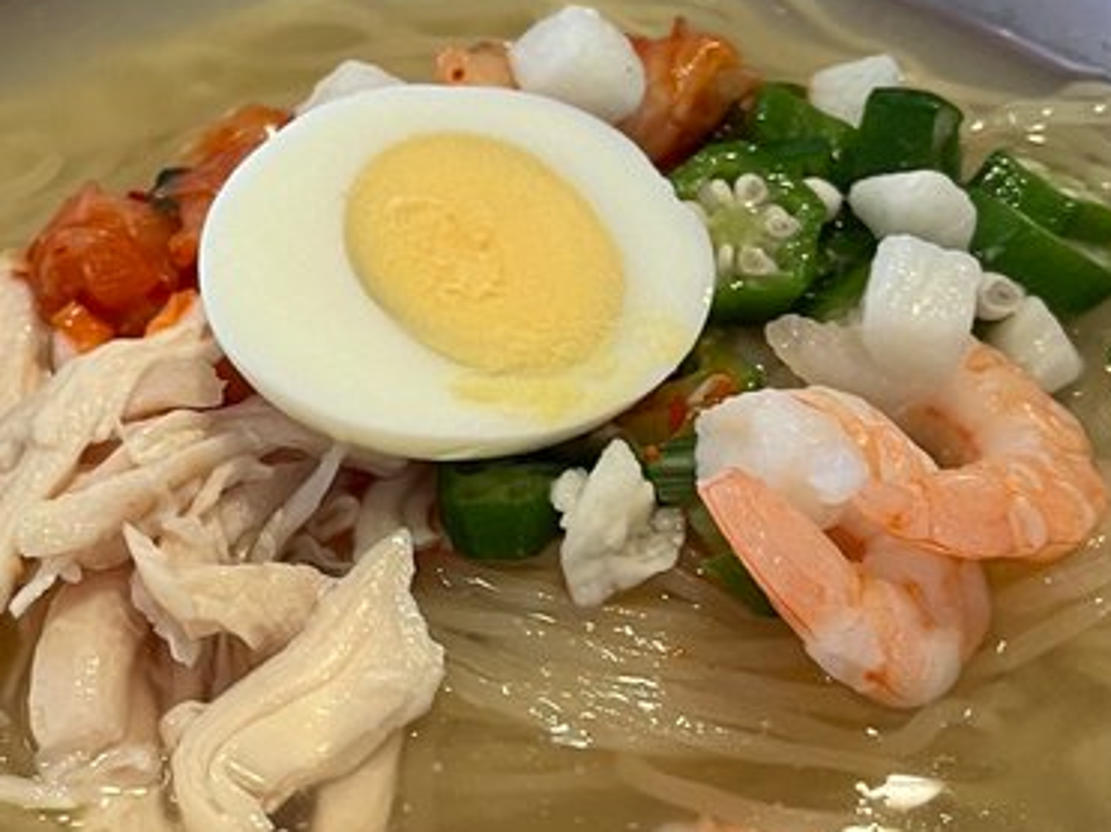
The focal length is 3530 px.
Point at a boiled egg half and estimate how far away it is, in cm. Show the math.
Location: (450, 270)
Edge pixels: (199, 261), (708, 276)
Size in pixels = √((708 − 199)² + (276 − 261)²) = 509 px
Physical size ≈ 5.9 cm
Distance from the camera = focal length × physical size ÷ size in pixels = 3530 × 5.9 ÷ 509 = 40.9 cm
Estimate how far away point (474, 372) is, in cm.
40.5
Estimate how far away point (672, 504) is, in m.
0.400
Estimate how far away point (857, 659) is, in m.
0.382
